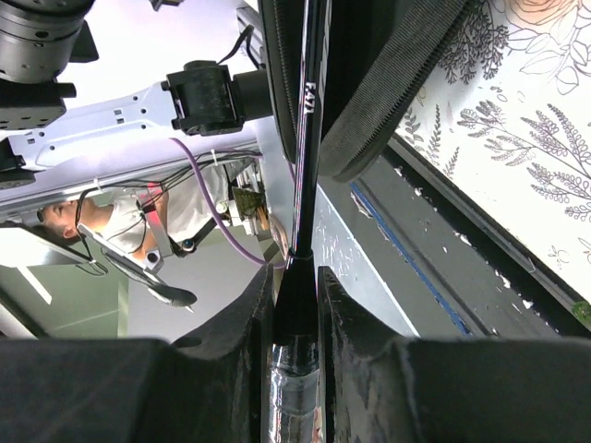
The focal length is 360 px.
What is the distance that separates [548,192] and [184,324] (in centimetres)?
246.6

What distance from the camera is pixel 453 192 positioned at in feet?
0.705

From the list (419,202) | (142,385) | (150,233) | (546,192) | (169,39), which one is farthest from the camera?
(150,233)

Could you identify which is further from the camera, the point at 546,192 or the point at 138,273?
the point at 138,273

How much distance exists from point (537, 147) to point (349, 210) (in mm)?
237

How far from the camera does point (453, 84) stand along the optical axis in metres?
0.189

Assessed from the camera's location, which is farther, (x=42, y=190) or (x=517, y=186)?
(x=42, y=190)

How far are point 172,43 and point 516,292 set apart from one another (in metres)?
0.730

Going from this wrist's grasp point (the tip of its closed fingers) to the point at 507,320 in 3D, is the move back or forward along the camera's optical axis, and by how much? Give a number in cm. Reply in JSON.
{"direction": "forward", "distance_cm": 4.9}

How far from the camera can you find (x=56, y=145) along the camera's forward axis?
1.384ft

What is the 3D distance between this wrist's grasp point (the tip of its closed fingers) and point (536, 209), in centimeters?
11.2

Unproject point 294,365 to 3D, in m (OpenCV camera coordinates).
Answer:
(-0.002, 0.048, 0.123)

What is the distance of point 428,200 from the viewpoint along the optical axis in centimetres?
24.2

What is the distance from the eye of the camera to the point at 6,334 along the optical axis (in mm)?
2804

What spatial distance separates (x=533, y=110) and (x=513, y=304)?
3.93 inches

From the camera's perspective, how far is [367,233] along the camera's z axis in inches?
13.95

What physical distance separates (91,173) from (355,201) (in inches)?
27.13

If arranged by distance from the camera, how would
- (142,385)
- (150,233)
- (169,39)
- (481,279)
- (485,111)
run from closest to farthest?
(142,385), (485,111), (481,279), (169,39), (150,233)

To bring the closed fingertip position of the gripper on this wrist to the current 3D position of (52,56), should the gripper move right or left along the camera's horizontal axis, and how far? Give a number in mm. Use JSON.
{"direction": "left", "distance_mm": 135}

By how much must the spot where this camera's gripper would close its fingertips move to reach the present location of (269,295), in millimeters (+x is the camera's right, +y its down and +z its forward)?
(-7, 2, -40)

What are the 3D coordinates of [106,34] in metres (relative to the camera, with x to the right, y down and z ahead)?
(-0.346, -0.344, 0.643)

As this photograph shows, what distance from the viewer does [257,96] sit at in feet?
1.557

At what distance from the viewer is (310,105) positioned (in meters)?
0.105

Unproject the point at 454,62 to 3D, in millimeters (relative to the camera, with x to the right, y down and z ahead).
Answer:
(80, -84, 184)

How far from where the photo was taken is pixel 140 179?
840 millimetres

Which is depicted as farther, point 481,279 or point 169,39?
point 169,39

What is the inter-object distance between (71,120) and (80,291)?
10.471 ft
